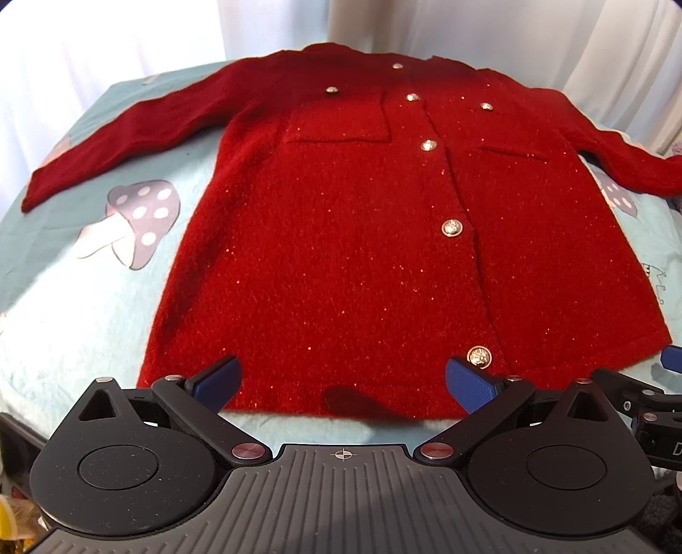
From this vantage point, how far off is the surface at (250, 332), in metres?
Roughly 0.22m from the viewpoint.
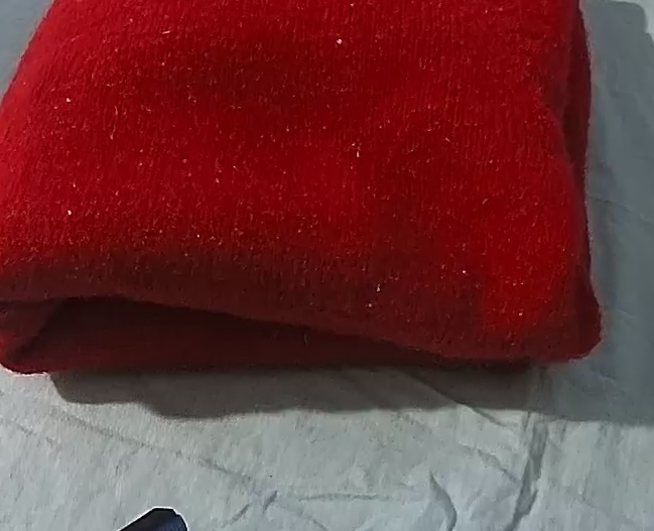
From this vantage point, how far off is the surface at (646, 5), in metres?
Roughly 0.39m from the viewpoint.
